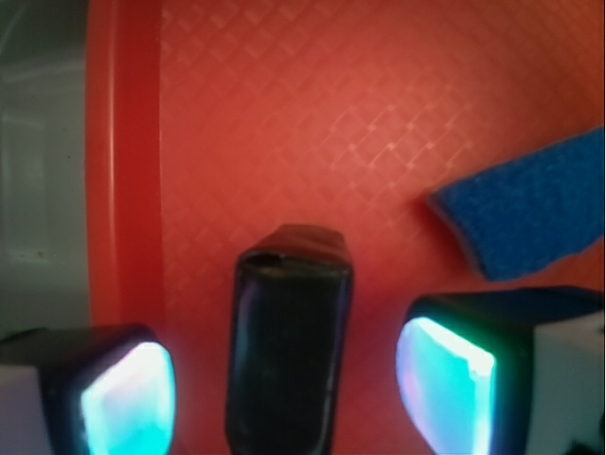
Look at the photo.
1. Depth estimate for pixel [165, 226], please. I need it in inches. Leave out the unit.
4.2
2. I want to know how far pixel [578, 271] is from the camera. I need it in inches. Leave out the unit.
3.5
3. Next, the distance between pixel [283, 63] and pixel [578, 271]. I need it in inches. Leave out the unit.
4.5
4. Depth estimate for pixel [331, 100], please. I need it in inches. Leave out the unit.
3.8
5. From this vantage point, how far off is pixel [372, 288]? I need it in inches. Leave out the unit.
3.9
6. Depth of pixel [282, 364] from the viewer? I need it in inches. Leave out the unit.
2.4
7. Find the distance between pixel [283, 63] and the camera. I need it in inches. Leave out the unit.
3.9
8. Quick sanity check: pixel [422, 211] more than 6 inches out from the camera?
Nope
